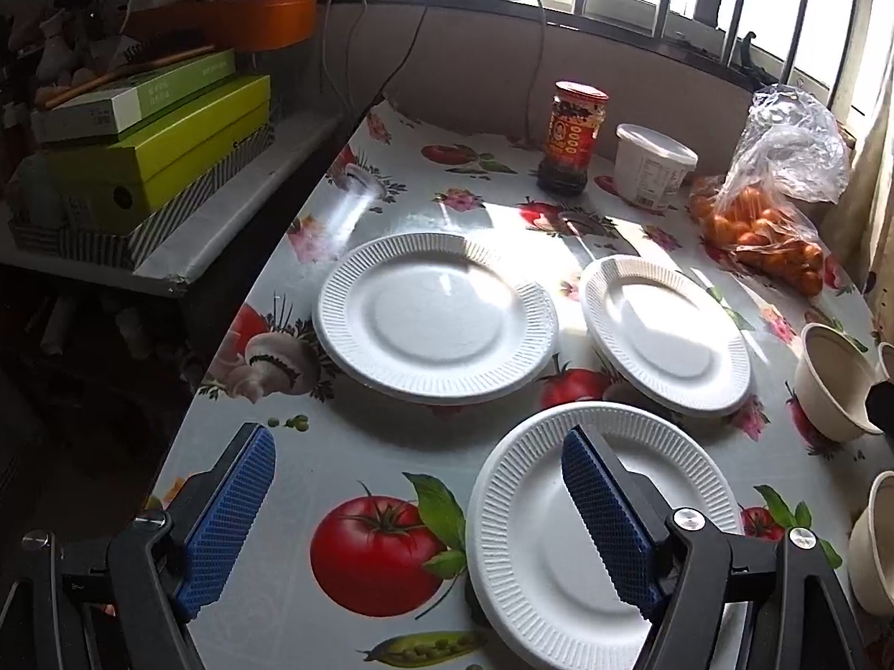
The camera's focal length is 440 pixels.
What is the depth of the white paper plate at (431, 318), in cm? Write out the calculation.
True size ≈ 17.2 cm
Edges: (319, 296), (555, 340)
Size in pixels = √((555 - 319)² + (340 - 296)²) = 240 px
Depth = focal length · true size / size in pixels = 440 · 17.2 / 240 = 31.5 cm
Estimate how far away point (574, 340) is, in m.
0.325
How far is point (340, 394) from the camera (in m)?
0.273
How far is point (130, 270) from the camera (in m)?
0.348
